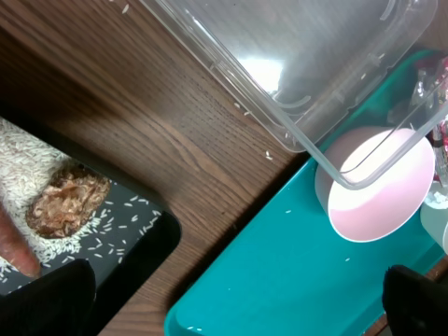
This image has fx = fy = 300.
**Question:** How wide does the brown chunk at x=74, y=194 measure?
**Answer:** about 3.6 centimetres

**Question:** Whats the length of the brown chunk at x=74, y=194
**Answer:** about 6.3 centimetres

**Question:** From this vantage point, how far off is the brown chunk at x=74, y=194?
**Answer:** about 21.8 centimetres

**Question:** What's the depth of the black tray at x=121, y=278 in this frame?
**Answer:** about 27.5 centimetres

